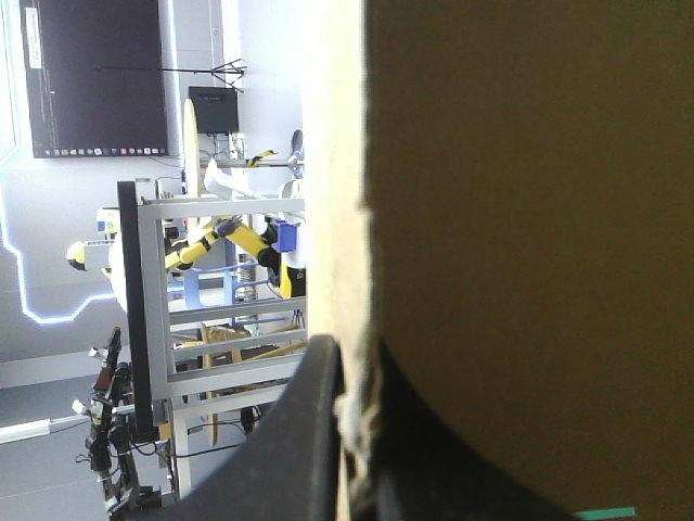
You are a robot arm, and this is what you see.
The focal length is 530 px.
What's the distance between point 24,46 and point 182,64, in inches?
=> Estimated: 55.8 inches.
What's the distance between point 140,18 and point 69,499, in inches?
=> Estimated: 170.6 inches.
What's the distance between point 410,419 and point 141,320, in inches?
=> Estimated: 77.3 inches.
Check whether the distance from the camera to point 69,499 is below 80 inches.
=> No
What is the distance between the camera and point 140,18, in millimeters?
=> Estimated at 5423 millimeters.
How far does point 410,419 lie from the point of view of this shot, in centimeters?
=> Somewhere near 8.2 centimeters.
